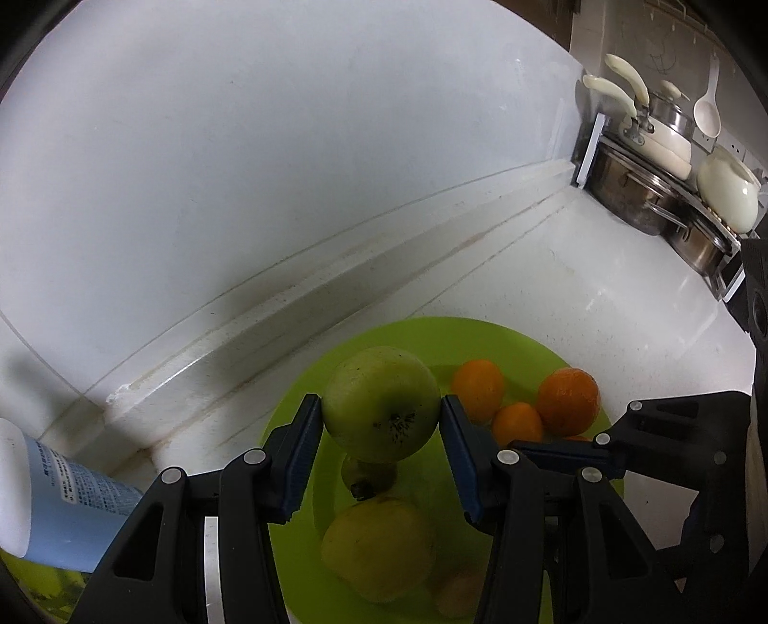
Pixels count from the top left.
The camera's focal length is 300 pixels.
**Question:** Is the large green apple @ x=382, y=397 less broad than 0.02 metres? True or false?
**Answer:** False

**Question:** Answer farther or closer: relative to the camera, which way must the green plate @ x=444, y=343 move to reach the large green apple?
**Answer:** closer

